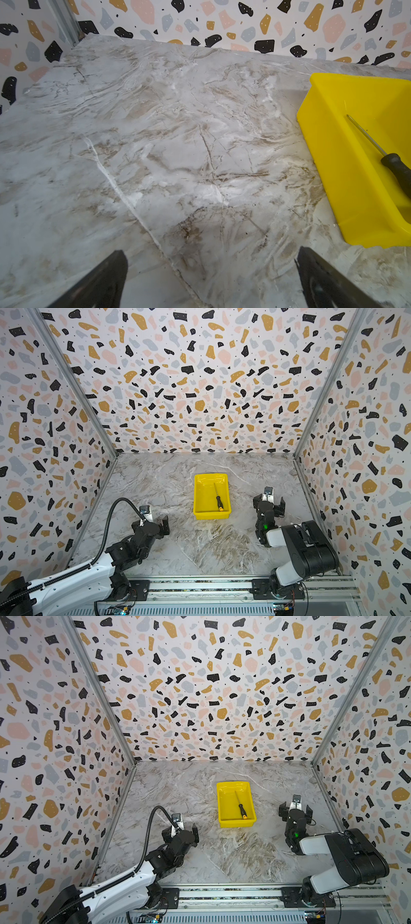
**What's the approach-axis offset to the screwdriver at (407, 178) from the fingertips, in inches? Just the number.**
5.7

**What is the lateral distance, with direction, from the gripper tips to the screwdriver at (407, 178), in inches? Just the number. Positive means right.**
10.9

